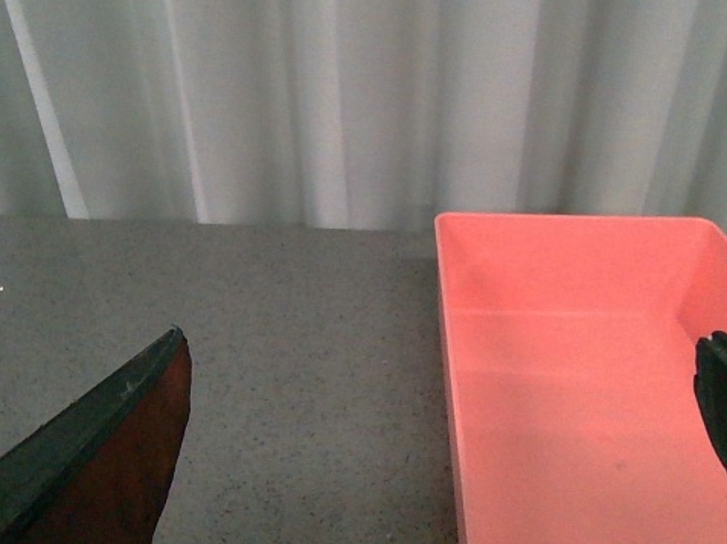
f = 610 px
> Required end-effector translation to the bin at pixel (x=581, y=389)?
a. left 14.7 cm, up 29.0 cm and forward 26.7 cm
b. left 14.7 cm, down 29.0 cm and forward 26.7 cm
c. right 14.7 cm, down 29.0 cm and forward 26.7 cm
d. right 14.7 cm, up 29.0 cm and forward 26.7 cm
c
